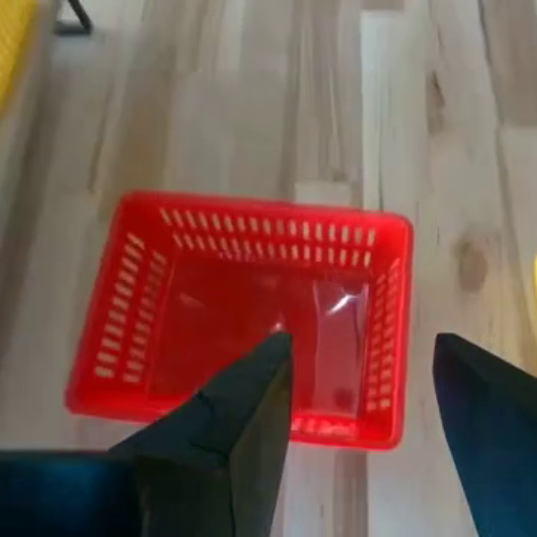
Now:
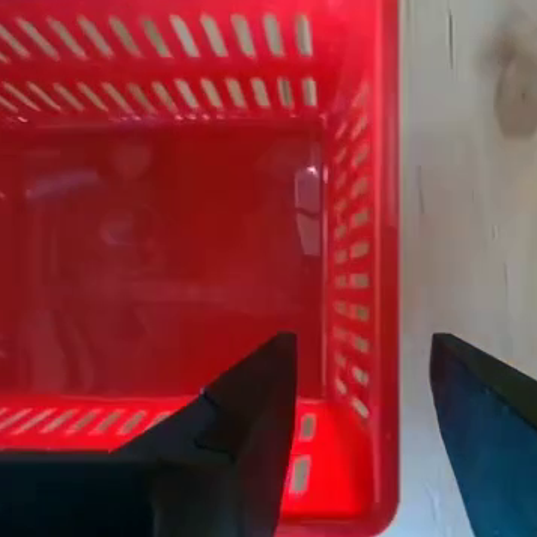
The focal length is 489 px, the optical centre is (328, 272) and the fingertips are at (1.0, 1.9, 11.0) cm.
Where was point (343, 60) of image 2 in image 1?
[387, 248]
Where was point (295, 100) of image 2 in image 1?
[358, 261]
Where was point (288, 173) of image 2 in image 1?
[350, 294]
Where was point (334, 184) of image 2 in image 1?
[376, 302]
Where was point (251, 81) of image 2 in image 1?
[340, 251]
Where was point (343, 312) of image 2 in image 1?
[377, 361]
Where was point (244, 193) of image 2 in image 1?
[327, 301]
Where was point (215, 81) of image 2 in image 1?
[323, 249]
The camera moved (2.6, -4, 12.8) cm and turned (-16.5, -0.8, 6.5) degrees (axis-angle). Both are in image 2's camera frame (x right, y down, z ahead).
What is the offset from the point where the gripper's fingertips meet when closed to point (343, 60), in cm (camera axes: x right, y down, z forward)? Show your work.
Same point in image 1: (387, 248)
Lens distortion: small
With the camera's turn undone = (387, 248) rotated by (16.5, 0.8, -6.5) degrees = (386, 93)
Shift in x = 386 - 343 = 43 px
Pixels from centre = 386 - 328 = 58 px
Depth = (focal length * move right - pixels from centre * move ahead) / shift = (489 * 2.6 - 58 * 12.8) / 43 = (1271.4 - 742.4) / 43 = 529 / 43 = 12.3 cm
Right of the camera = (x - centre x) * depth / focal length = (343 - 328) * 12.3 / 489 = 0.4 cm
Down from the camera = (y - centre y) * depth / focal length = (60 - 272) * 12.3 / 489 = -5.3 cm
Offset = (right, down, depth) - fingertips = (0.4, -5.3, 12.3) - (1.0, 1.9, 11.0) = (-0.6, -7.2, 1.3) cm
Between the fingers? no
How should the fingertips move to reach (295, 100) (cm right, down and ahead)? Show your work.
Same point in image 1: (358, 261)
Lens distortion: small
With the camera's turn undone = (358, 261) rotated by (16.5, 0.8, -6.5) degrees = (357, 111)
Shift in x = 357 - 295 = 62 px
Pixels from centre = 357 - 328 = 29 px
Depth = (focal length * move right - pixels from centre * move ahead) / shift = (489 * 2.6 - 29 * 12.8) / 62 = (1271.4 - 371.2) / 62 = 900.2 / 62 = 14.5 cm
Right of the camera = (x - centre x) * depth / focal length = (295 - 328) * 14.5 / 489 = -1.0 cm
Down from the camera = (y - centre y) * depth / focal length = (100 - 272) * 14.5 / 489 = -5.1 cm
Offset = (right, down, depth) - fingertips = (-1.0, -5.1, 14.5) - (1.0, 1.9, 11.0) = (-2.0, -7.0, 3.5) cm
Between the fingers? no
